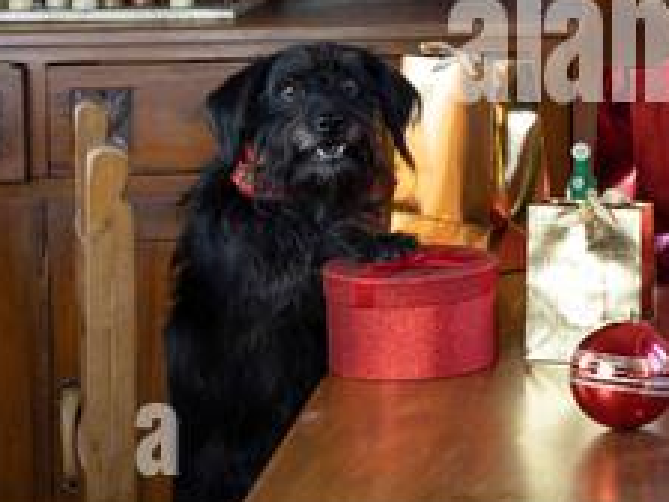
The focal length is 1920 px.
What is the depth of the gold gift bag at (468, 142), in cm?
212.9
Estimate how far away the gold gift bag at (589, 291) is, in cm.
172.2
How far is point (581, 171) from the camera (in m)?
1.772
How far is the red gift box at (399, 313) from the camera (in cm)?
166.4
